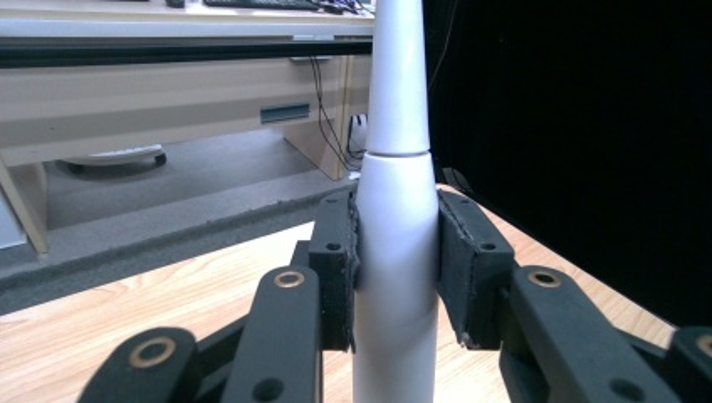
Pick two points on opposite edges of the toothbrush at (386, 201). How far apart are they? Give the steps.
Physical size: about 2.1 cm
Edge pixels: (356, 201), (437, 201)
Size in pixels = 437 - 356 = 81 px
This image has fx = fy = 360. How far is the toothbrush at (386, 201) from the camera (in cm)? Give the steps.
Depth = focal length * physical size / size in pixels = 360 * 2.1 / 81 = 9.3 cm
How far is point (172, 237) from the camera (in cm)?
131.2
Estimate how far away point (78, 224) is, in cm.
130.5
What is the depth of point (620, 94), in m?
0.653
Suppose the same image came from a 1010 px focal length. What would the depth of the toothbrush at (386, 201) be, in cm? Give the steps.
Depth = focal length * physical size / size in pixels = 1010 * 2.1 / 81 = 26.2 cm
